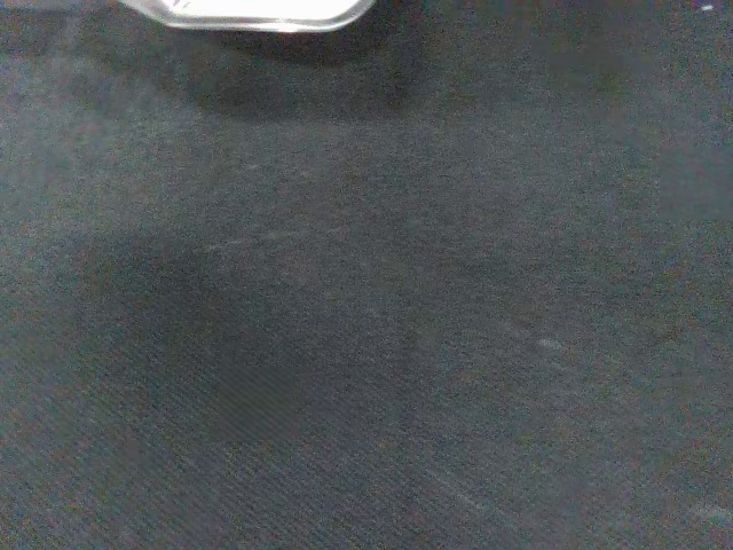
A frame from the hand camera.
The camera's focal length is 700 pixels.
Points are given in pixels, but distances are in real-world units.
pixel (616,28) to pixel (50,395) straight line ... 0.131 meters
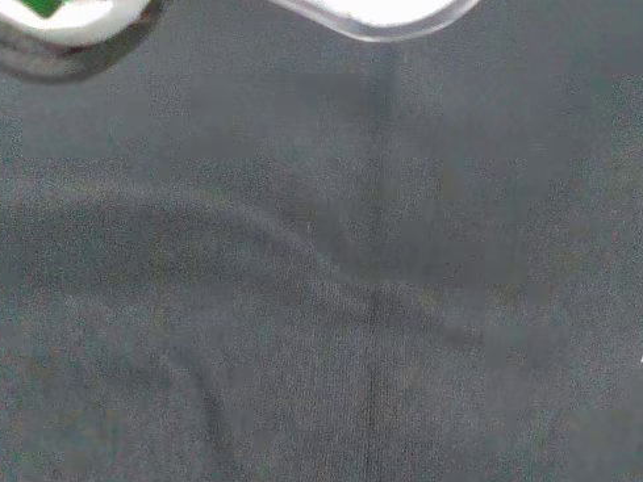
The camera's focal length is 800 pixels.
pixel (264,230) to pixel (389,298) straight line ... 0.043 meters
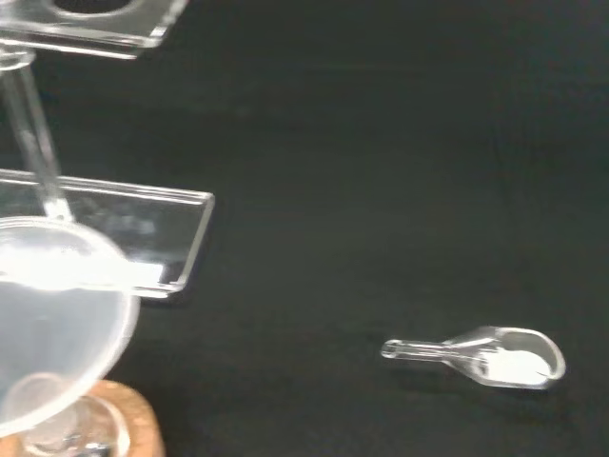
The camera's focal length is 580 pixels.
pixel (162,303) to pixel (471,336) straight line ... 0.202 meters
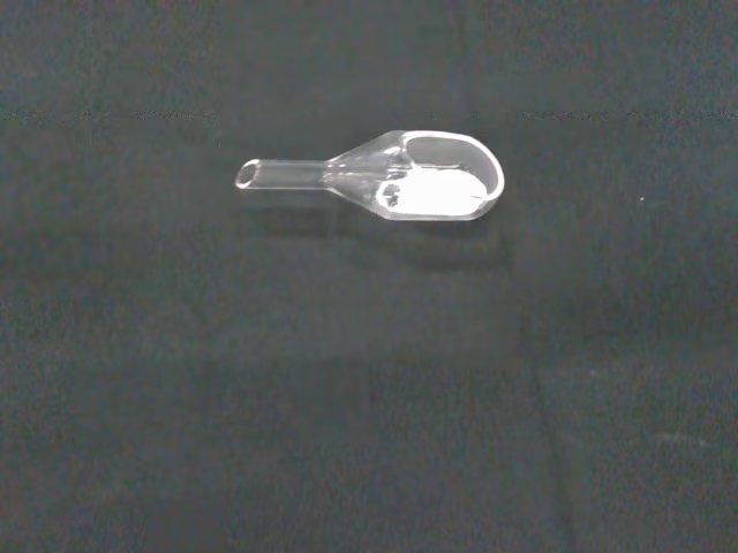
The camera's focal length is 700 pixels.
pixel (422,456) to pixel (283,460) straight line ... 0.047 meters
